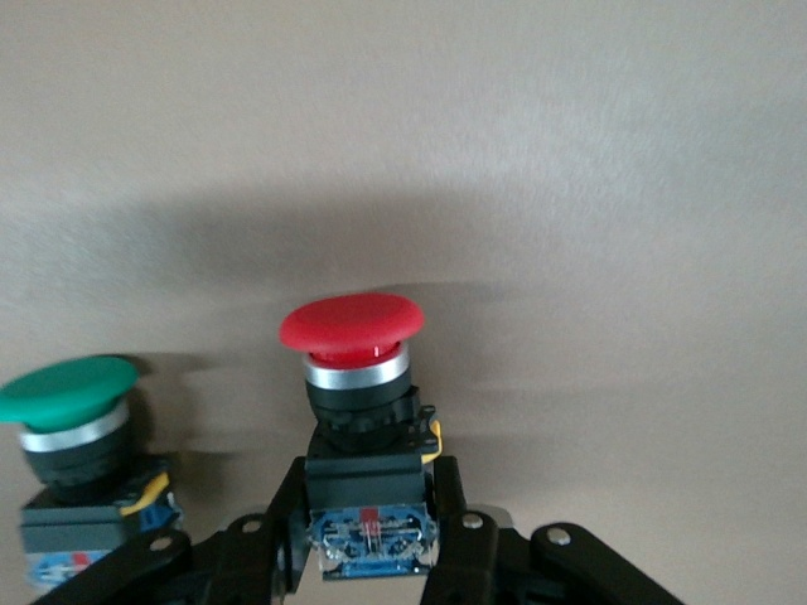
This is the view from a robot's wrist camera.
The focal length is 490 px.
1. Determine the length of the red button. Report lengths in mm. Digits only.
40
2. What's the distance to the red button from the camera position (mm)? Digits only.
130
